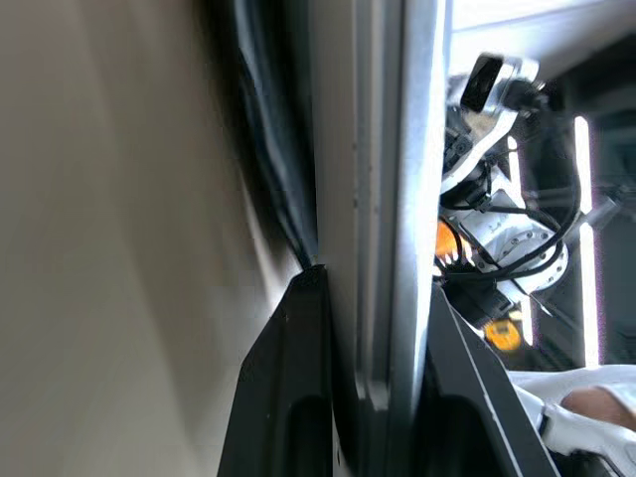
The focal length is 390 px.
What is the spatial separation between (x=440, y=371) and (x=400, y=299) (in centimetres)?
1.5

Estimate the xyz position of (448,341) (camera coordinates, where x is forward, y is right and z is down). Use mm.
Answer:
(66, 22, 18)

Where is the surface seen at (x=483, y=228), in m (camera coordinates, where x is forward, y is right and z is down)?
(0.325, 0.137, -0.008)

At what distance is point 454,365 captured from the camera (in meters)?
0.062

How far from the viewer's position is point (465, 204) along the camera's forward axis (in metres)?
0.319

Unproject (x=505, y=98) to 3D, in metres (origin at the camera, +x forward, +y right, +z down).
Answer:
(0.268, 0.129, -0.096)

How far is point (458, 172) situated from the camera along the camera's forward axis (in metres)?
0.283

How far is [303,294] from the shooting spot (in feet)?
0.246

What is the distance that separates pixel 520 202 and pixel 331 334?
302mm

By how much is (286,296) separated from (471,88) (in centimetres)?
25.8

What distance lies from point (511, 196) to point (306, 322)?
0.977 ft

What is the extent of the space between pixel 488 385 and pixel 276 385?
0.034 m

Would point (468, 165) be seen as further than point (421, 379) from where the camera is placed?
Yes

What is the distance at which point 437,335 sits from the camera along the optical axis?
67mm

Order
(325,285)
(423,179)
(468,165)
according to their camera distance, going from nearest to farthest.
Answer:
(423,179) < (325,285) < (468,165)

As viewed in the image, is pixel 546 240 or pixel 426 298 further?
pixel 546 240

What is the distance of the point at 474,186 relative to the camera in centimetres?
30.2

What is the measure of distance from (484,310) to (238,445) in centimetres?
33.4

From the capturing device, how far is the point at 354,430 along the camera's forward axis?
0.211 ft

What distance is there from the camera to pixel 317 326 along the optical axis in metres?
0.068

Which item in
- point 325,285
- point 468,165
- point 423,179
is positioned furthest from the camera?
point 468,165

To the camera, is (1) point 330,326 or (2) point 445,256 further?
(2) point 445,256

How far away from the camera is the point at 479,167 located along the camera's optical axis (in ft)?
0.962
